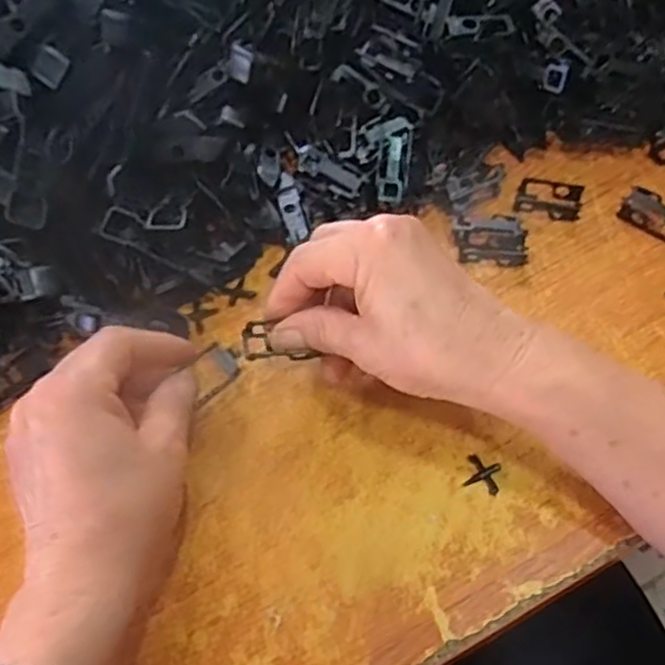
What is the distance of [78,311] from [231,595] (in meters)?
0.179

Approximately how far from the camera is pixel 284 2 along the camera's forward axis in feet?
1.545

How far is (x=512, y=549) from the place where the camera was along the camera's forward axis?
0.315m

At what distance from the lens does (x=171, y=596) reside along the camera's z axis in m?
0.326

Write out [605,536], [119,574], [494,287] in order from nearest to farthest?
1. [119,574]
2. [605,536]
3. [494,287]

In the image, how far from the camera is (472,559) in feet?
1.033

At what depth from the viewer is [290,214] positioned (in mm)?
436

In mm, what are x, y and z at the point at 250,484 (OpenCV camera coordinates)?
(-41, 82, 353)

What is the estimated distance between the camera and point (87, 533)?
271 mm

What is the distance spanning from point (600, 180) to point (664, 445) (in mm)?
217

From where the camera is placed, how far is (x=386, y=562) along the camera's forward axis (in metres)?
0.321

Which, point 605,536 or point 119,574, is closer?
point 119,574

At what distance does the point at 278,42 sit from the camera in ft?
1.555

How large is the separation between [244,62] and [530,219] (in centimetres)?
19.6

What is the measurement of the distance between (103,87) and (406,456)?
0.912ft

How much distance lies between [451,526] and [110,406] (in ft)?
0.549

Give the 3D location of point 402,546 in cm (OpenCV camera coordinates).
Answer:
(3.6, 10.7, 32.4)

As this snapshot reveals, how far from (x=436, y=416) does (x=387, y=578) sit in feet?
0.302

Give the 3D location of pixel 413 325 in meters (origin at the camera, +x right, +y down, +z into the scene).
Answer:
(0.037, 0.000, 0.299)

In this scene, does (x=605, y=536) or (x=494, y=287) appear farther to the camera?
(x=494, y=287)

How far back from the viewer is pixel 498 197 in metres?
0.440

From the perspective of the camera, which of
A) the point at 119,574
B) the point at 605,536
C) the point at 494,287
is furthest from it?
the point at 494,287
